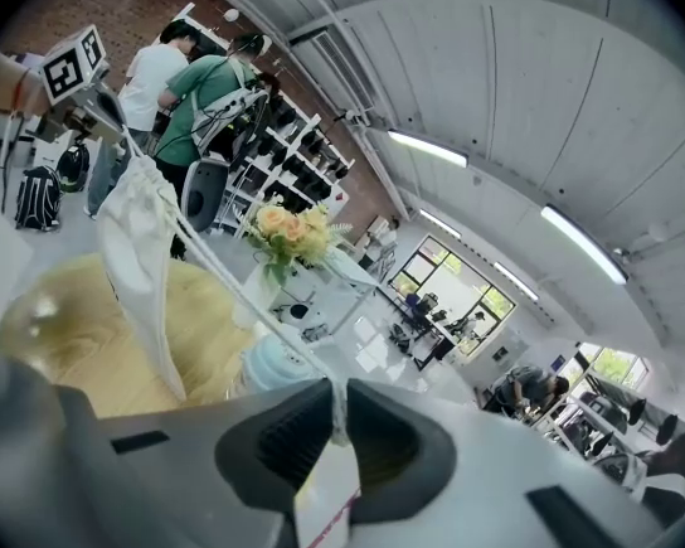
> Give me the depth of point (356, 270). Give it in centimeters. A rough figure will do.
171 centimeters
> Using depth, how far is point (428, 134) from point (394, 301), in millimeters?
4037 millimeters
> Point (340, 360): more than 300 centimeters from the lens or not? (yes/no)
No
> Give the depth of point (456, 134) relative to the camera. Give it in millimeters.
1937 millimeters
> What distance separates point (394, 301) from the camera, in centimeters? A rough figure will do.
516 centimeters
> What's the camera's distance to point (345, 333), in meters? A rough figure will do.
2.47 meters
